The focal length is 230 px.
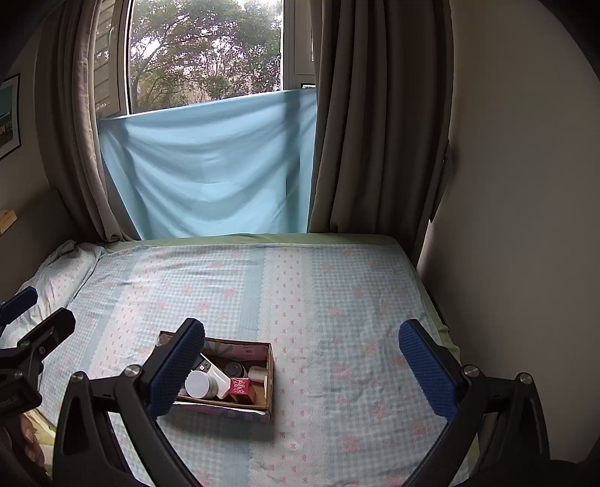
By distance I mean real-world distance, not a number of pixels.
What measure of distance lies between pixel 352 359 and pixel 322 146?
2.351 feet

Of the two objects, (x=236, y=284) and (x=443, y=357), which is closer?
(x=443, y=357)

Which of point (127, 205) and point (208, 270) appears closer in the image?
point (208, 270)

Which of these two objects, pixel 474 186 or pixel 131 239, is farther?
pixel 131 239

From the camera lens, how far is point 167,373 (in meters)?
0.073

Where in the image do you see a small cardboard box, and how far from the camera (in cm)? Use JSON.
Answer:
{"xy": [268, 375], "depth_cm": 45.6}

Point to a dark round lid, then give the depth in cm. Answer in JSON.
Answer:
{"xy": [234, 370], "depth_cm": 49.8}

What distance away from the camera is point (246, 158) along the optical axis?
0.963 metres

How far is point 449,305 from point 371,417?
0.598 metres

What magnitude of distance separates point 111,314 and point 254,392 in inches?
24.66

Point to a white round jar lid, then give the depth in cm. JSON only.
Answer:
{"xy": [198, 383], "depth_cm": 42.0}

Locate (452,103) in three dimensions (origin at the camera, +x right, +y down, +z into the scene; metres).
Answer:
(0.600, -0.594, 0.605)

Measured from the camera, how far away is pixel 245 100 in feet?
2.586

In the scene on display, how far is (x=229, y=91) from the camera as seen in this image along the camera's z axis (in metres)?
0.767

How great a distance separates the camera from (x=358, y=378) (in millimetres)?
518

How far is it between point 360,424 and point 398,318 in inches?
13.70

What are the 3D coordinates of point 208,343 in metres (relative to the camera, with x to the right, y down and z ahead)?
(-0.231, 0.226, 0.524)

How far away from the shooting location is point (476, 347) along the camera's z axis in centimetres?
58.8

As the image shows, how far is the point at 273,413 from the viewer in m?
0.454

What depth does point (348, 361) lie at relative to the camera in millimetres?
559
